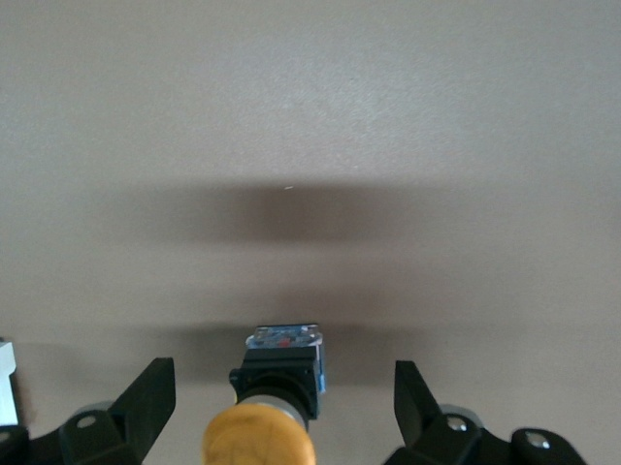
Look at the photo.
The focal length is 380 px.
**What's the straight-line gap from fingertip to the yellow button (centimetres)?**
4.7 cm

